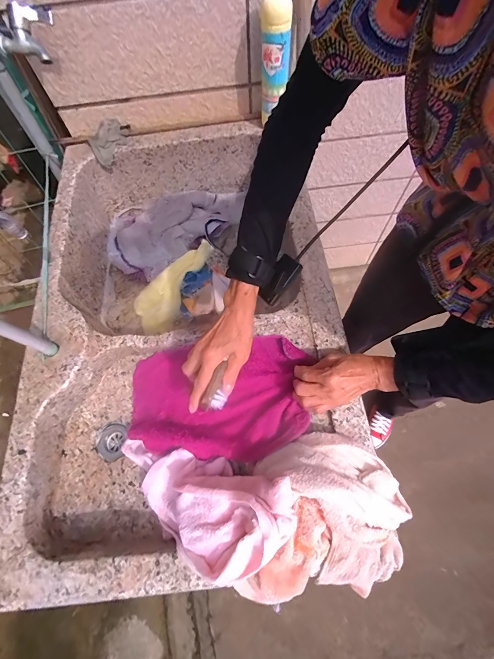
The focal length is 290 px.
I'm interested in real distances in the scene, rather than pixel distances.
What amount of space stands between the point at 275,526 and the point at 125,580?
219 millimetres

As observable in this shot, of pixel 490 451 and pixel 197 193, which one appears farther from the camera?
pixel 490 451

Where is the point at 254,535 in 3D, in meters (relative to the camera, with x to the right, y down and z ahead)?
(0.009, 0.226, 0.321)

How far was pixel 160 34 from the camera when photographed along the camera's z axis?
561mm

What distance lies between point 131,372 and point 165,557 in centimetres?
30.1

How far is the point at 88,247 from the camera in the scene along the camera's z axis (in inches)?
26.98

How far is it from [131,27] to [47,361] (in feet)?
2.07

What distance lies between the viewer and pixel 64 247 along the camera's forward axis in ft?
1.96

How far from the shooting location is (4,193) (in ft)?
5.92

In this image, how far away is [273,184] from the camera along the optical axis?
1.098ft

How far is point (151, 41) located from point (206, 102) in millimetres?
143

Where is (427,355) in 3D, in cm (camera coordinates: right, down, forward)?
(21.5, 3.0, 35.0)

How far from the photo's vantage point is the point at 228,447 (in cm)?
43.7

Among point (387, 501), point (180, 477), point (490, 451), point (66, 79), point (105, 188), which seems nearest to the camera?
point (387, 501)

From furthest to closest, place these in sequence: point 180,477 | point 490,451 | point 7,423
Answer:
point 7,423
point 490,451
point 180,477

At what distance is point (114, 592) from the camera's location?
37.0 cm

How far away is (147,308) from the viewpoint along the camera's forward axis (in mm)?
703

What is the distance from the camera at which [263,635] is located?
0.85 meters

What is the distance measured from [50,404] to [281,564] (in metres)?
0.41

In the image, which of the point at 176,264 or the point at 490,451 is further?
the point at 490,451

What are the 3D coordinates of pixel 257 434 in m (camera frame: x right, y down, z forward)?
(0.016, 0.156, 0.438)

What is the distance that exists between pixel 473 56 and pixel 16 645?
171.0 centimetres

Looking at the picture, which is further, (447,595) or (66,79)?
(447,595)
